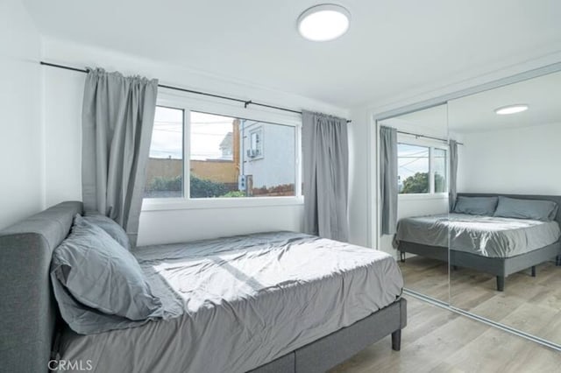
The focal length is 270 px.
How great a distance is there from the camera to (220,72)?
2676 mm

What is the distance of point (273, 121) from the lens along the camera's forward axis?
10.7ft

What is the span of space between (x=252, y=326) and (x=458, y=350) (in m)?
1.71

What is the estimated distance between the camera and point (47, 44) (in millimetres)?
2092

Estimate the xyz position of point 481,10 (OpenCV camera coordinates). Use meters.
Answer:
(1.28, -1.13, 1.70)

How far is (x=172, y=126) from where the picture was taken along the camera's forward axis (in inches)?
105

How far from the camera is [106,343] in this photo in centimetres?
100

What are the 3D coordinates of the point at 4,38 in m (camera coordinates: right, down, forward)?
(-1.47, -0.79, 1.43)

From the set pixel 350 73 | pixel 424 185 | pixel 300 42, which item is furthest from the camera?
pixel 424 185

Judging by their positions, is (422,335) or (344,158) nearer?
(422,335)

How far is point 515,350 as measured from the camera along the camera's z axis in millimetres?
1997

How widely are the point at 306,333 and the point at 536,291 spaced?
2.35m

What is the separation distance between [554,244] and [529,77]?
1.43 metres

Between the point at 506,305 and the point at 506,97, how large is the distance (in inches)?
76.6

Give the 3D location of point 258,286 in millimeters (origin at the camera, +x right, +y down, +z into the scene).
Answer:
(-123, 551, 1468)

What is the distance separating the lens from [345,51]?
2.22m

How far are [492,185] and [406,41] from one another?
167cm

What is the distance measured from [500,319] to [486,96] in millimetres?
2046

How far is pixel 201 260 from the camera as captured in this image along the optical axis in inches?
76.4

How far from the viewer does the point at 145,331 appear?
3.50 feet

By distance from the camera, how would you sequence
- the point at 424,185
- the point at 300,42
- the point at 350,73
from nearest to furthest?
the point at 300,42 < the point at 350,73 < the point at 424,185

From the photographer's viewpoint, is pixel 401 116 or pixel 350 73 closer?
pixel 350 73

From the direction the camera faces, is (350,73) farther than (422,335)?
Yes
